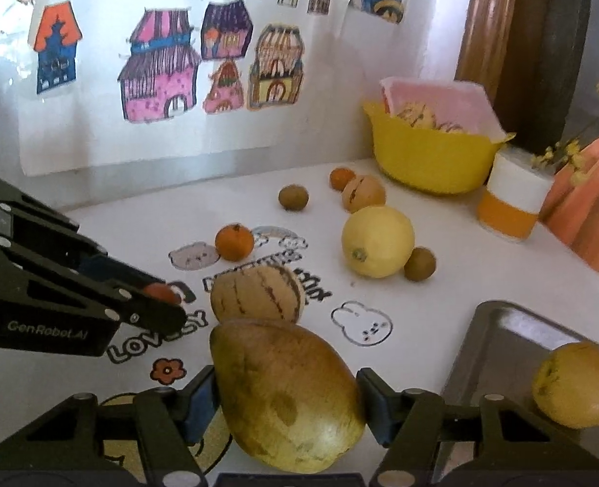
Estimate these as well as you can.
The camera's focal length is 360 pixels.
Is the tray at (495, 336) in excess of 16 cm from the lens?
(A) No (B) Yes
B
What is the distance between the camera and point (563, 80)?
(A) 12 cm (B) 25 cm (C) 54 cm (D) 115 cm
C
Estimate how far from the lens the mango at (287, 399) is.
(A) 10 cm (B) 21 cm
A
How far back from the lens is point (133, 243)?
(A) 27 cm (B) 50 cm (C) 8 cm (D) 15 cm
A
